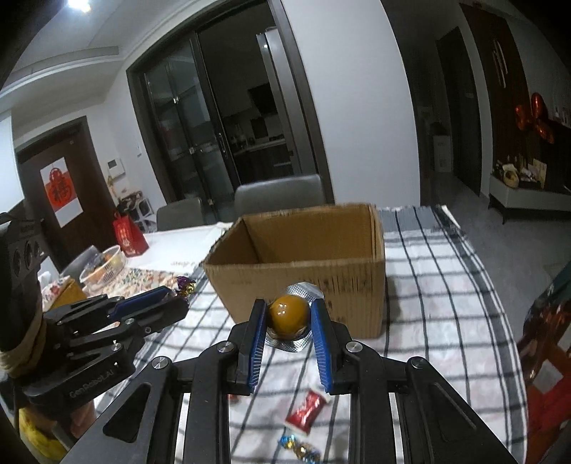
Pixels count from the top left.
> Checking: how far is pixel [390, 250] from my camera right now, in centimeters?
45.0 cm
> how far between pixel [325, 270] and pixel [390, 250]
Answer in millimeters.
291 mm
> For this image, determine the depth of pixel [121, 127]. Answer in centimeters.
150.3 cm
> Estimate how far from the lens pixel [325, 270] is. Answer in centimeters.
22.7 cm
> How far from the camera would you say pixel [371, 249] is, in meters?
0.363 m
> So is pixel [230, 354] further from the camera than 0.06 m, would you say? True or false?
True
